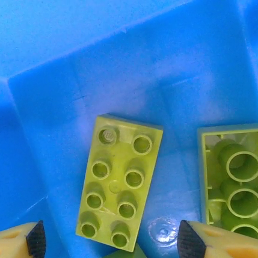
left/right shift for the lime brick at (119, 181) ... 0.4cm to the right
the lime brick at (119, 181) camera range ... 11.1cm
